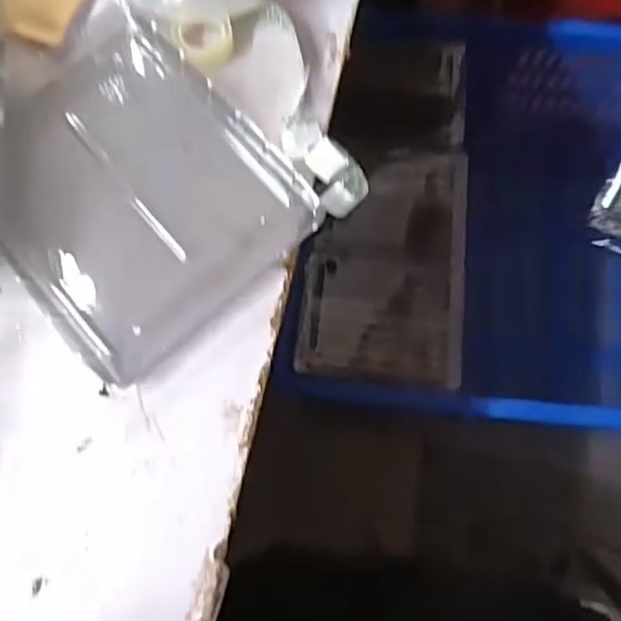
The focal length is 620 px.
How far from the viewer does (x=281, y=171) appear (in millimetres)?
343

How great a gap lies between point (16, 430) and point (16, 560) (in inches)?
2.42

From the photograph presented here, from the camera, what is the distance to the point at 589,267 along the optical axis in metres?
1.036

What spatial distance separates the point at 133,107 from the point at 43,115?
0.052 m

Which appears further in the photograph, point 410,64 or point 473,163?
point 473,163

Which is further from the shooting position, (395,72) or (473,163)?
(473,163)

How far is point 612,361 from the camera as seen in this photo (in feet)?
3.347

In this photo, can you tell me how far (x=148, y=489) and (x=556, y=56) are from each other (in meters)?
0.707

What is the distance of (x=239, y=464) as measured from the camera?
332 mm

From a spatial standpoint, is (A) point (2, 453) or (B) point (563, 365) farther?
(B) point (563, 365)

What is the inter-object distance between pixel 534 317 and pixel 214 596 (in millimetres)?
816

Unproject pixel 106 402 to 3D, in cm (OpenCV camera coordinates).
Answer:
(-10.7, 4.6, 33.6)

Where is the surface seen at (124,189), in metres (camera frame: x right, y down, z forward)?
(-0.107, -0.071, 0.352)

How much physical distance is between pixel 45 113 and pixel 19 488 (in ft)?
0.675

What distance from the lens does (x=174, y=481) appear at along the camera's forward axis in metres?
0.332

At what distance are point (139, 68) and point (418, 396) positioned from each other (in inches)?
17.95

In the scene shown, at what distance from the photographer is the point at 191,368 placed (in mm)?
338

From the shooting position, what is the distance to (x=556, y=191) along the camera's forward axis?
3.383 feet

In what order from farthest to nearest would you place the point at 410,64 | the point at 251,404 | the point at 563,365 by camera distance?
1. the point at 563,365
2. the point at 410,64
3. the point at 251,404

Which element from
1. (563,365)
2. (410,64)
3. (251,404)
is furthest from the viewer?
(563,365)

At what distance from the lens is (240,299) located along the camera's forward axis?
343 mm

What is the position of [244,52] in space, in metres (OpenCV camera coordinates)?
(-0.041, -0.160, 0.365)

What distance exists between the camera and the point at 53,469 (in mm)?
334
